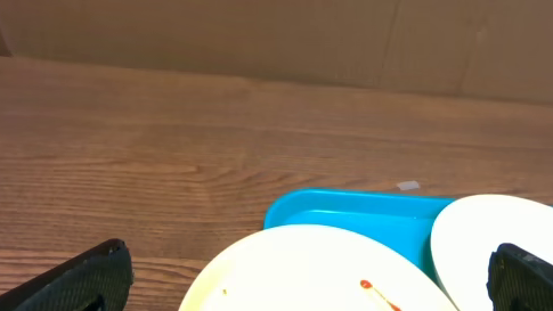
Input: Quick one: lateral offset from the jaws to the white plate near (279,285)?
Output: 2.2 cm left
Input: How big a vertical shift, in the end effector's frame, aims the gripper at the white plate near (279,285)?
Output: 14.7 cm down
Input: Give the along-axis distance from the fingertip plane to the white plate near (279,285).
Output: Approx. 11.9 cm
